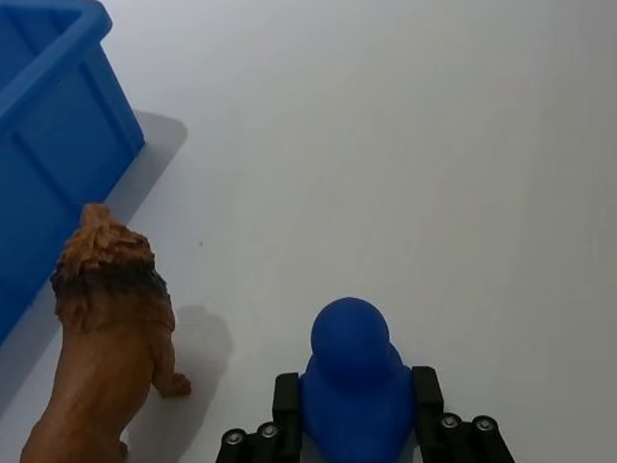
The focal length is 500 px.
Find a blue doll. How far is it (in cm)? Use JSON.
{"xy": [348, 336], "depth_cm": 15.0}
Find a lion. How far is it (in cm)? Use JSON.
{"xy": [102, 376], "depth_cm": 14.2}
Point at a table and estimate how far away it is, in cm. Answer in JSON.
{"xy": [547, 151], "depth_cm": 24.6}
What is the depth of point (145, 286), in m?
0.15
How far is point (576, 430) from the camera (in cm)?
17.0
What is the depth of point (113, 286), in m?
0.14
